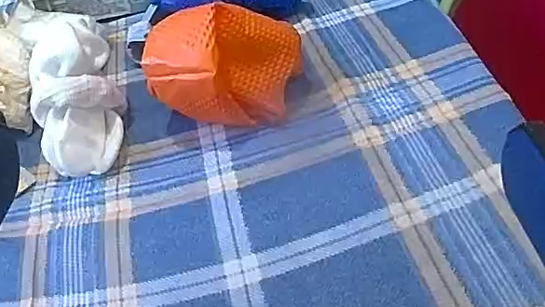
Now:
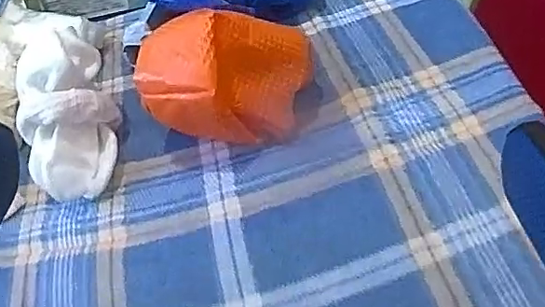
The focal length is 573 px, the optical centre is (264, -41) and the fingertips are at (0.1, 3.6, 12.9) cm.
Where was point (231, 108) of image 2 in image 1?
[229, 91]
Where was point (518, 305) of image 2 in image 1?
[490, 263]
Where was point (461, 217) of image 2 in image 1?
[437, 187]
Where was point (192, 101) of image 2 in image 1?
[194, 81]
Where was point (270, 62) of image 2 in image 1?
[264, 52]
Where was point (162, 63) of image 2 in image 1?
[167, 49]
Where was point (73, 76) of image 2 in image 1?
[84, 64]
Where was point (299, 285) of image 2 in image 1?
[291, 245]
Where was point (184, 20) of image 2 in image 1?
[187, 13]
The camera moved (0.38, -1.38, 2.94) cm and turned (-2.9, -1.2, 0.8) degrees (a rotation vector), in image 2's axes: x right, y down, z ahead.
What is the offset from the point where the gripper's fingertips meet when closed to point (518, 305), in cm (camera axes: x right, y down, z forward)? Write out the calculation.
In image 1: (490, 263)
Lens distortion: too large to triangulate
Depth ~ 14.8 cm
Right of the camera ~ 8.2 cm
Down from the camera ~ 11.2 cm
From the fingertips = (right, down, depth) - fingertips = (8.2, 11.2, 14.8) - (0.1, 3.6, 12.9) = (8.1, 7.6, 1.9) cm
Would closing now pinch that exact spot? no
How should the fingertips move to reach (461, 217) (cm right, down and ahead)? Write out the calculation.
In image 1: (437, 187)
Lens distortion: too large to triangulate
Depth ~ 18.5 cm
Right of the camera ~ 7.2 cm
Down from the camera ~ 9.4 cm
From the fingertips = (right, down, depth) - fingertips = (7.2, 9.4, 18.5) - (0.1, 3.6, 12.9) = (7.1, 5.8, 5.6) cm
Would closing now pinch that exact spot? no
